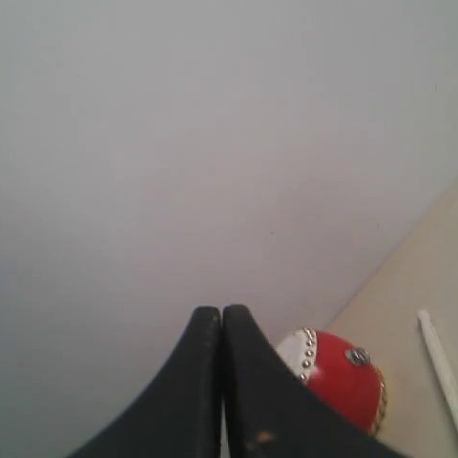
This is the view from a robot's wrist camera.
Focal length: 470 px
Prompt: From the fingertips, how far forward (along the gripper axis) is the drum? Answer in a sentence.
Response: Along where the gripper points, the separation between its tips and the drum is 30.1 centimetres.

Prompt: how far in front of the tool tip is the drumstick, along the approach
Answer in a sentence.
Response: The remaining forward travel before the fingers are even with the drumstick is 23.3 centimetres.

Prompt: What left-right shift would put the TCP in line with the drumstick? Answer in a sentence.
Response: Lining my fingers up with the drumstick takes a sideways move of 20.5 centimetres to the right.

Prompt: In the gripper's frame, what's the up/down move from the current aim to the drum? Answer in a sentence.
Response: In the gripper's own frame, the drum's up/down displacement from the approach line is 26.2 centimetres down.

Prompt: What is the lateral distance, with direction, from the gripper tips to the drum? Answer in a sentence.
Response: To line the gripper up with the drum, it needs to move 13.9 centimetres to the right.

